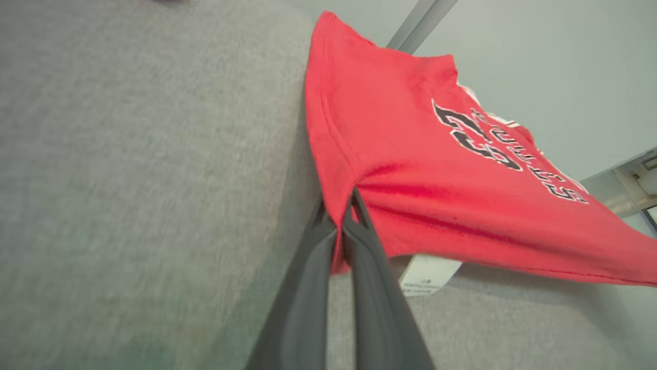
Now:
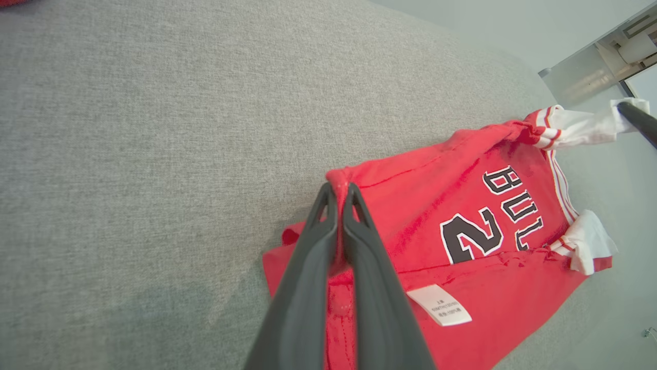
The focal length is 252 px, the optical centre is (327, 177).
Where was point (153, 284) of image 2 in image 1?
[215, 294]
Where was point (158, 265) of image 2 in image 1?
[227, 271]
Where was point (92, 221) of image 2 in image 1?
[174, 200]
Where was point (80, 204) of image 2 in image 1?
[168, 179]
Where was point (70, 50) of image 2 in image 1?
[201, 49]
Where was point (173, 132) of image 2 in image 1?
[273, 140]
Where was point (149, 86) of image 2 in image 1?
[260, 96]
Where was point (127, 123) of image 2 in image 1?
[234, 120]
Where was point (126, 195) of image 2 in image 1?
[215, 184]
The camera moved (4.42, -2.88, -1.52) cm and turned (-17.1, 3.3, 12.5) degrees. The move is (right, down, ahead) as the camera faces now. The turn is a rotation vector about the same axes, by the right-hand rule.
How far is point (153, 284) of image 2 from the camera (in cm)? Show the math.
In image 1: (215, 294)
Lens distortion: small
With the camera's turn undone = (215, 294) rotated by (17.1, -3.3, -12.5) degrees = (228, 234)
Disparity in x = 228 - 153 = 75 px
Pixels from centre = 228 - 327 = -99 px
Depth = (focal length · move right - pixels from centre · move ahead) / disparity = (252 · 4.42 - (-99) · (-1.52)) / 75 = (1113.84 - 150.48) / 75 = 963.36 / 75 = 12.8 cm
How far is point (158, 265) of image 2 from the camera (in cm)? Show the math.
In image 1: (227, 271)
Lens distortion: small
With the camera's turn undone = (227, 271) rotated by (17.1, -3.3, -12.5) degrees = (232, 213)
Disparity in x = 232 - 158 = 74 px
Pixels from centre = 232 - 327 = -95 px
Depth = (focal length · move right - pixels from centre · move ahead) / disparity = (252 · 4.42 - (-95) · (-1.52)) / 74 = (1113.84 - 144.4) / 74 = 969.44 / 74 = 13.1 cm
